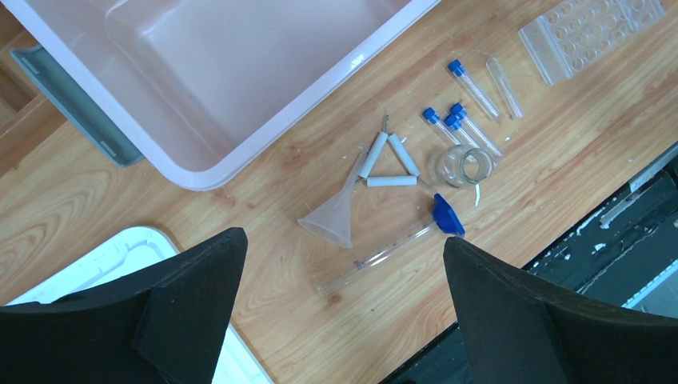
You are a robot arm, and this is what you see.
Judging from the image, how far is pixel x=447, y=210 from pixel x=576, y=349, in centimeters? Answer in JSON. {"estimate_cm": 30.1}
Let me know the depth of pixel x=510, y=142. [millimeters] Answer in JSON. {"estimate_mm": 406}
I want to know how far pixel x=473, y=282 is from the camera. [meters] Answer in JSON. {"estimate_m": 0.114}
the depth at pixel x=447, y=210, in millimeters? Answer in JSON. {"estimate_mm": 357}
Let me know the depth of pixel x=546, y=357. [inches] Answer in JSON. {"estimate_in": 2.9}
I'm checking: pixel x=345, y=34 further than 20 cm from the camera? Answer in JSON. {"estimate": true}
